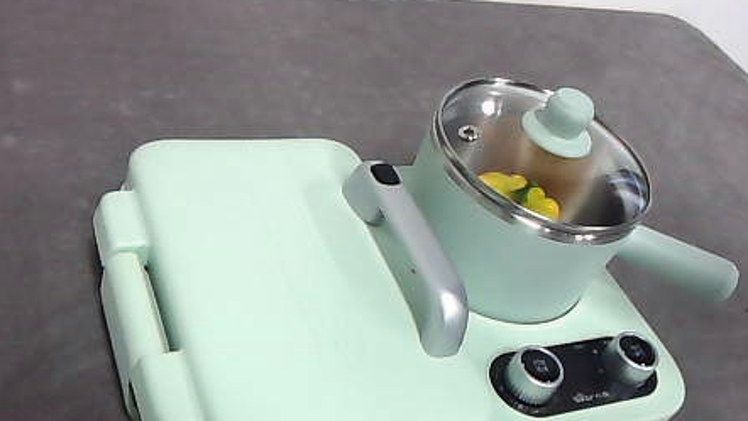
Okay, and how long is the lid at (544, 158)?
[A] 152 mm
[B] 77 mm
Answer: A
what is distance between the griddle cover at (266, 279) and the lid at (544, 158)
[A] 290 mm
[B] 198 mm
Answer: B
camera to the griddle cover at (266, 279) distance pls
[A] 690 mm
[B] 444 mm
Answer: B
